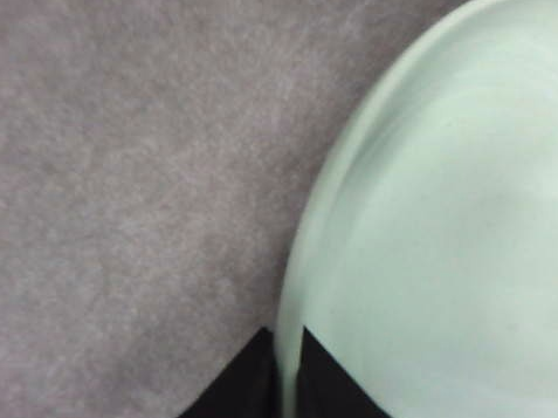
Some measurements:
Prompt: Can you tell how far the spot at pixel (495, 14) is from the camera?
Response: Approximately 15.4 centimeters.

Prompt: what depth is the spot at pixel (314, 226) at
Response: I'd estimate 12.3 centimeters.

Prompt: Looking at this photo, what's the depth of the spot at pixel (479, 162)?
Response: I'd say 16.3 centimeters.

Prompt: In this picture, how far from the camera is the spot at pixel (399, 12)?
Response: 19.3 centimeters, roughly.

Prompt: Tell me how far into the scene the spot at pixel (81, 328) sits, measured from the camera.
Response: Roughly 17.1 centimeters.

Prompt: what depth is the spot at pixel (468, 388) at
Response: Approximately 16.6 centimeters.

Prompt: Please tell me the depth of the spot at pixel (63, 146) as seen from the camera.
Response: The camera is 17.3 centimeters from the spot at pixel (63, 146).

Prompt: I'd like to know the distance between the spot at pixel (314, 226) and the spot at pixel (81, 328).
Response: About 9.3 centimeters.

